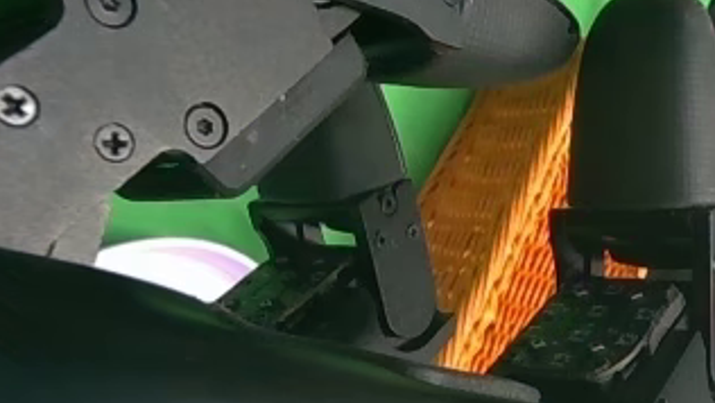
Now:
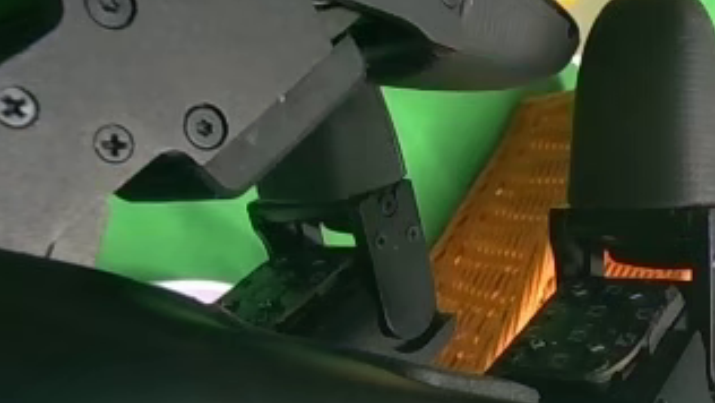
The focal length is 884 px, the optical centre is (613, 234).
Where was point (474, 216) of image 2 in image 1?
[444, 182]
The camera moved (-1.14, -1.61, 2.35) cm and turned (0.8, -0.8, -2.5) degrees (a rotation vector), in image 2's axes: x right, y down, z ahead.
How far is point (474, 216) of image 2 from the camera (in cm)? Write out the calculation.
In image 1: (444, 182)
Lens distortion: small
Corrected for the turn = (444, 182) rotated by (-0.8, 0.8, 2.5) degrees = (459, 187)
Parallax in y = 187 − 216 = -29 px
Pixels from centre = 187 − 234 = -47 px
Depth = (focal length × move down − pixels from centre × move ahead) ÷ parallax = (884 × (-1.61) − (-47) × 2.35) ÷ (-29) = (-1423.24 − (-110.45)) ÷ (-29) = -1312.79 ÷ (-29) = 45.3 cm
